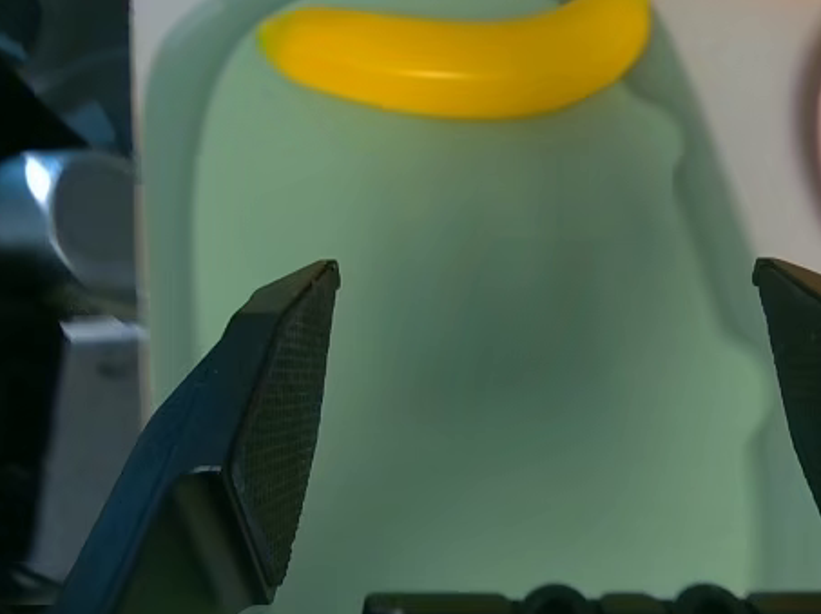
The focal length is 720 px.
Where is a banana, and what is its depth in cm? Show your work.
Location: (455, 69)
Edges: (292, 81), (650, 25)
Size in the image = √((650 - 292)² + (81 - 25)²) = 362 px
Physical size ≈ 14.8 cm
Distance from the camera = focal length × physical size / size in the image = 720 × 14.8 / 362 = 29.4 cm
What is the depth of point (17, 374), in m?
0.34
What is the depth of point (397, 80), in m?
0.28
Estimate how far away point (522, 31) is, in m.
0.27
